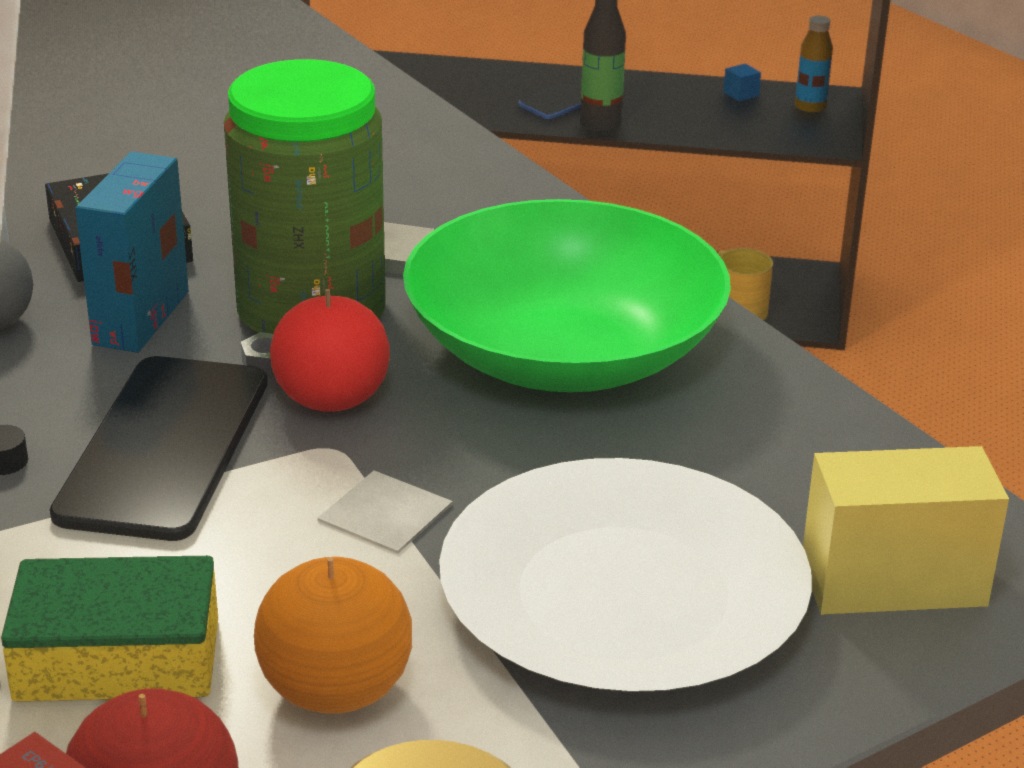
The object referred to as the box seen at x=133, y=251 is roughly 4.4 in long.
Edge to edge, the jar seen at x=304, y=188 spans 3.4 in.
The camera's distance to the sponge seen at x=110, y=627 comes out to 33.9 in.
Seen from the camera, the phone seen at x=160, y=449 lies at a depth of 40.5 in.
